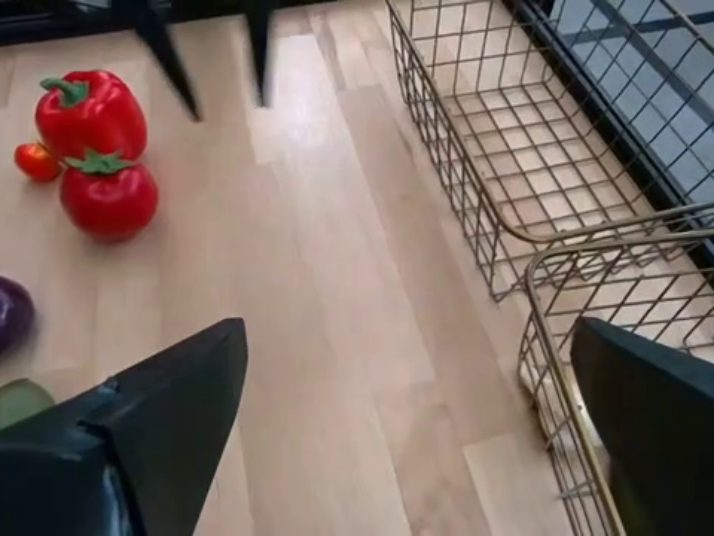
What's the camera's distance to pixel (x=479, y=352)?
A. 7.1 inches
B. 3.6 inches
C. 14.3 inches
C
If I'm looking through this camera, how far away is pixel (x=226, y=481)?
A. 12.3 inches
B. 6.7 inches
A
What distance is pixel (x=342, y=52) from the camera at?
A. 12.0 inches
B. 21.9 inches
B
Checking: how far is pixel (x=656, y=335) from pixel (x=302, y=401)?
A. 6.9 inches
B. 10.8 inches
B
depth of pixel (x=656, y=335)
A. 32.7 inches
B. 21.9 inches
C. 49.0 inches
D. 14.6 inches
D
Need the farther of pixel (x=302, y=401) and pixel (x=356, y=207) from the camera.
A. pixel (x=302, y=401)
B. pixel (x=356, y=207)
B
